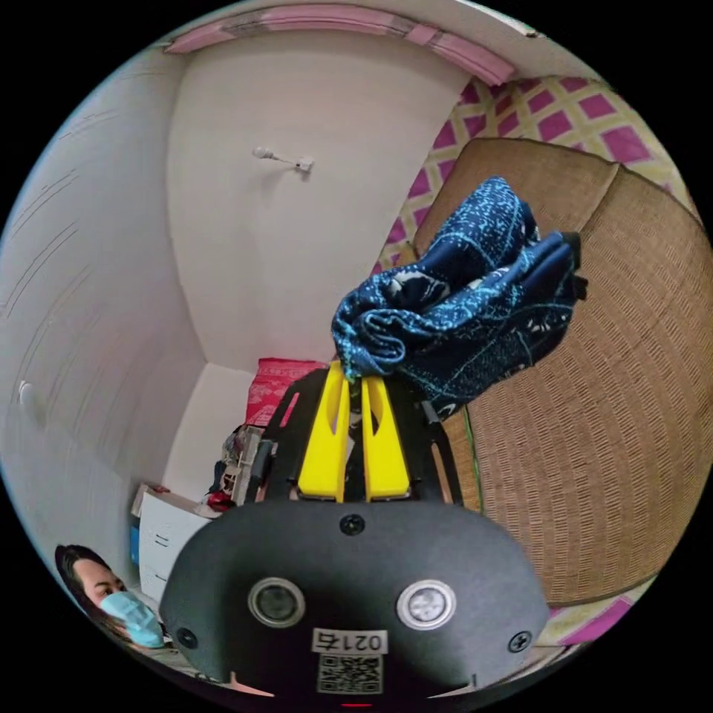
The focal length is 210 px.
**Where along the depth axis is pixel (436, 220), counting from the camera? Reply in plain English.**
Pixel (436, 220) sits 82.3 centimetres from the camera.

